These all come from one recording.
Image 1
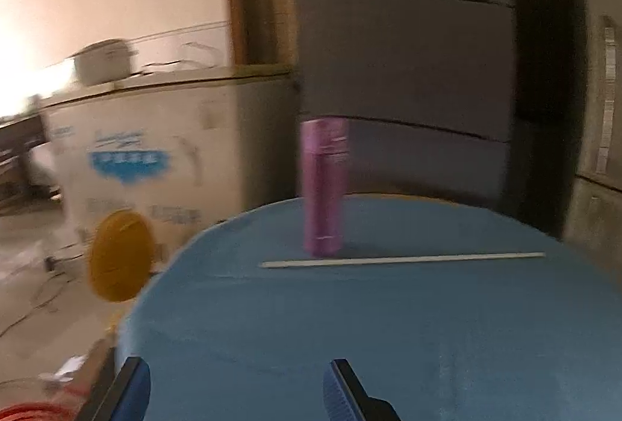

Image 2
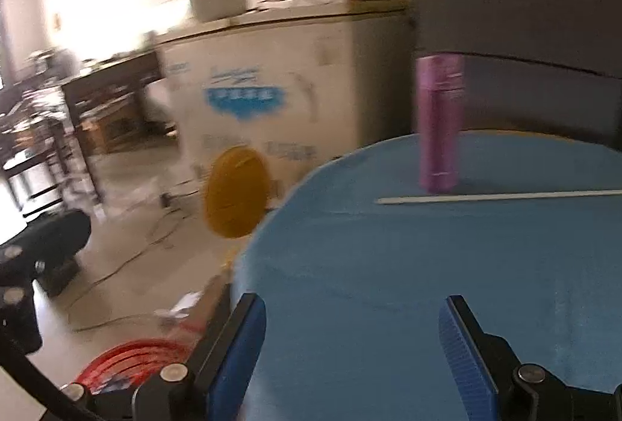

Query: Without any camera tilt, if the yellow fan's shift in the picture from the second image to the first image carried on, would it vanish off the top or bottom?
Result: bottom
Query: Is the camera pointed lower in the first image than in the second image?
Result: no
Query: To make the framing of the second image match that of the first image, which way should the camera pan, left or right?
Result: right
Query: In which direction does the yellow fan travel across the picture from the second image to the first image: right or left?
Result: left
